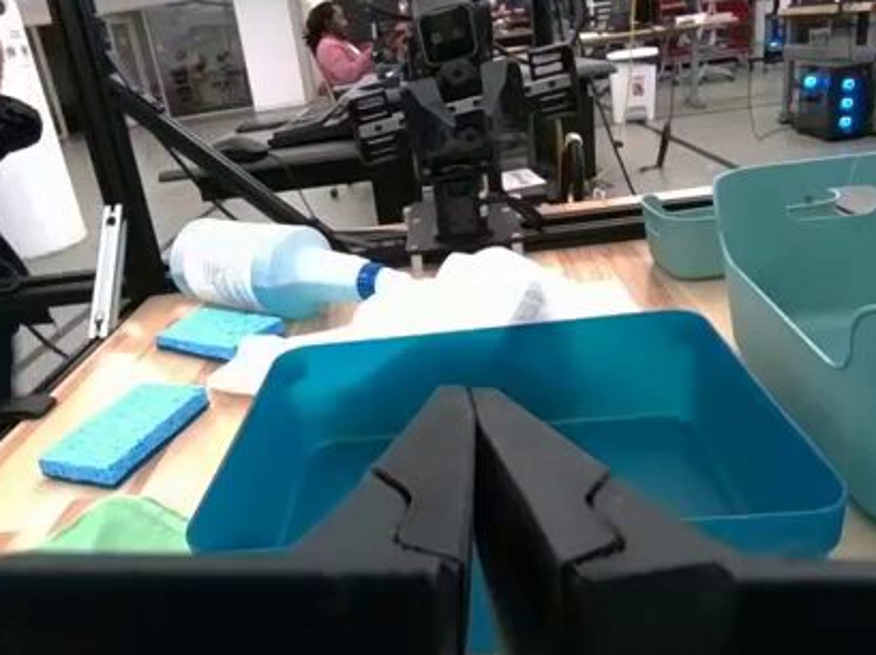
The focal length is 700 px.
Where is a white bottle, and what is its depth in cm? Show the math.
Position in the image: (264, 268)
Edges: (284, 315), (294, 228)
Size in the image = √((294 − 284)² + (315 − 228)²) = 88 px
True size ≈ 8.0 cm
Depth = focal length × true size ÷ size in the image = 700 × 8.0 ÷ 88 = 63.6 cm
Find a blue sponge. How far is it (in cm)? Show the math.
Position in the image: (108, 446)
Edges: (66, 478), (195, 386)
Size in the image = √((195 − 66)² + (478 − 386)²) = 158 px
True size ≈ 10.7 cm
Depth = focal length × true size ÷ size in the image = 700 × 10.7 ÷ 158 = 47.4 cm
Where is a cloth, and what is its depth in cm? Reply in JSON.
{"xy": [127, 525], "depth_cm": 38.4}
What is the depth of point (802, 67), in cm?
448.7
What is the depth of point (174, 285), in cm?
79.7
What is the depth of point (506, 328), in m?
0.418
